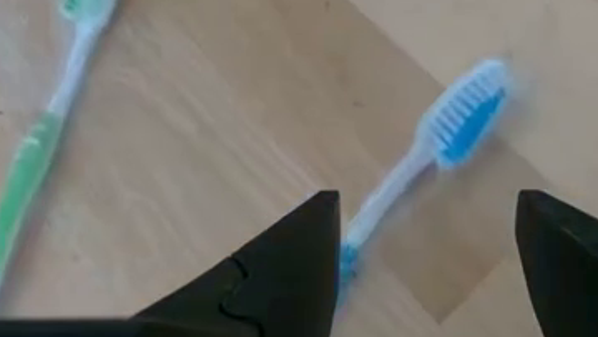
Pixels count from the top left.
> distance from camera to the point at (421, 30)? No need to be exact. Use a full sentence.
The z-distance from the camera to the point at (421, 30) is 16 cm.
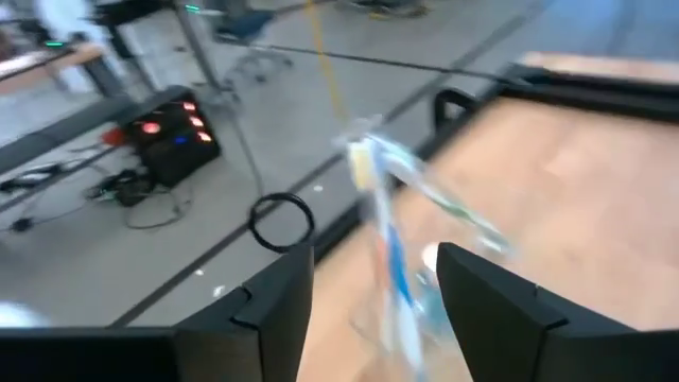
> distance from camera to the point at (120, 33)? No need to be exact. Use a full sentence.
The z-distance from the camera to the point at (120, 33) is 252 cm.
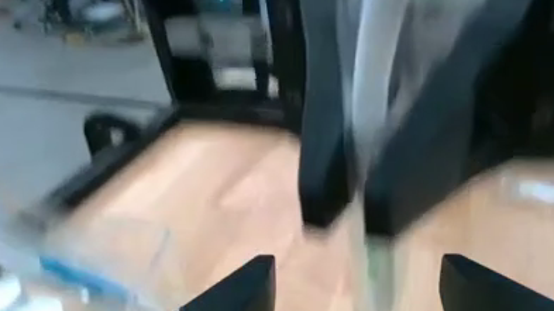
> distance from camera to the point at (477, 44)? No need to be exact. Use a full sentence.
The z-distance from the camera to the point at (477, 44) is 8 cm.
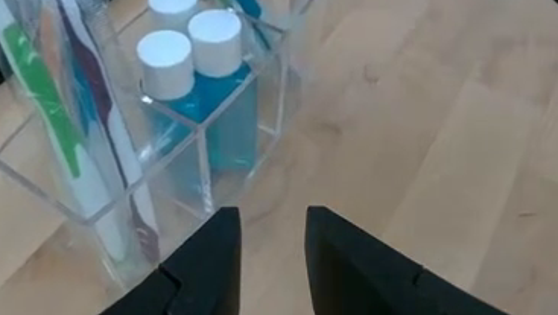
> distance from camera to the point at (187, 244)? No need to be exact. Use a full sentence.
The z-distance from the camera to the point at (187, 244) is 8 cm.
